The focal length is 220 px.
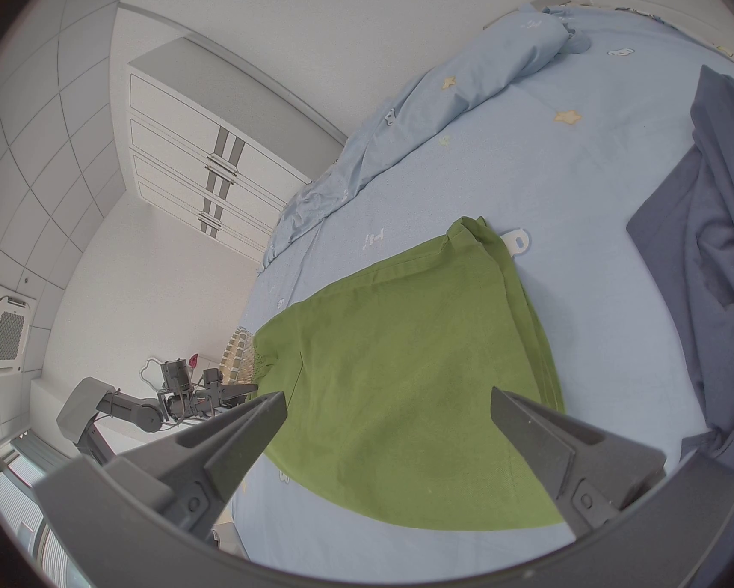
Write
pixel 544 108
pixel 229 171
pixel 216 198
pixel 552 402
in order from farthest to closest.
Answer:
pixel 216 198
pixel 229 171
pixel 544 108
pixel 552 402

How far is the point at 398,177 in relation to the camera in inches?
16.22

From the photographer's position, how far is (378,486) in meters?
0.137

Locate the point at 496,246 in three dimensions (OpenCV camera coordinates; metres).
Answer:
(0.114, -0.042, 0.175)

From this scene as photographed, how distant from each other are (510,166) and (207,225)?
2513mm

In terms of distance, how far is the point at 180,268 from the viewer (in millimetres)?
2125

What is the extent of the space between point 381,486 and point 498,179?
0.321 metres

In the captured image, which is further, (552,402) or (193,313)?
(193,313)

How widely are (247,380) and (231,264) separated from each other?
2416 millimetres

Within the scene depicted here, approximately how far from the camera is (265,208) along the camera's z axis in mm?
1553

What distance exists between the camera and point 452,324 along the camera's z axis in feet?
0.554

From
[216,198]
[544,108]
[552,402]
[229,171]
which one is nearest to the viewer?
[552,402]

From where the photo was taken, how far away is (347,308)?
0.921ft

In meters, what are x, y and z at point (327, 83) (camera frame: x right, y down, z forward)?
(-0.275, -1.319, 1.052)

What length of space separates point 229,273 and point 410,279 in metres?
2.797

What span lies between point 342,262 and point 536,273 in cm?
33.9

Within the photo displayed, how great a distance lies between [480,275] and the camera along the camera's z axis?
0.565 feet

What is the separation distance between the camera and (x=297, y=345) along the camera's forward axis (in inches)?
13.44

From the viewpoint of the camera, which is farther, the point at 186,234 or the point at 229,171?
the point at 186,234

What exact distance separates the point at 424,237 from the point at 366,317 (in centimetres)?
12.4

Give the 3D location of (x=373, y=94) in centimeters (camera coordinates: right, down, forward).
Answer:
(2.1, -123.6, 107.8)

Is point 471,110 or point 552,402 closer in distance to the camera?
point 552,402

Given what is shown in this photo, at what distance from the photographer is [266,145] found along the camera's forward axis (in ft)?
3.493
